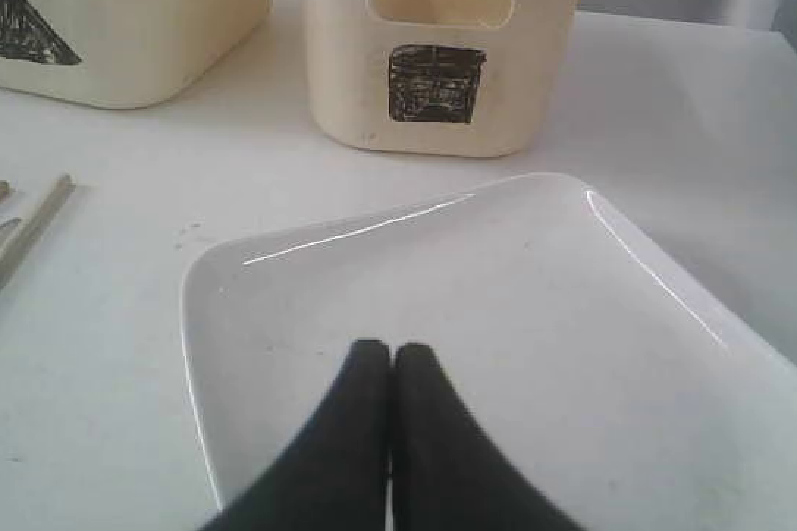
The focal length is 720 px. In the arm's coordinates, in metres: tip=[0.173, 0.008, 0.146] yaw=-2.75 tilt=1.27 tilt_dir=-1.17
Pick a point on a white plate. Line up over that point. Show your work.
White plate: at (626, 392)
Spot straight below the gripper: below the image
Offset right in the image ≈ 0.105 m
Offset up in the image ≈ 0.125 m
Image right, in the arm's axes = (cos(yaw), sin(yaw)) = (cos(-2.75), sin(-2.75)) = (-0.924, -0.382)
Image up, in the arm's axes = (-sin(yaw), cos(yaw)) = (0.382, -0.924)
Move = offset right × image right + offset up × image up = 0.105 × (-0.924, -0.382) + 0.125 × (0.382, -0.924) = (-0.049, -0.156) m
New position = tip + move = (0.173, 0.008) + (-0.049, -0.156) = (0.124, -0.148) m
Distance to move = √((-0.049)² + (-0.156)²) = 0.164 m
Lined up already (within 0.02 m)? 0.164 ≥ 0.02, so no
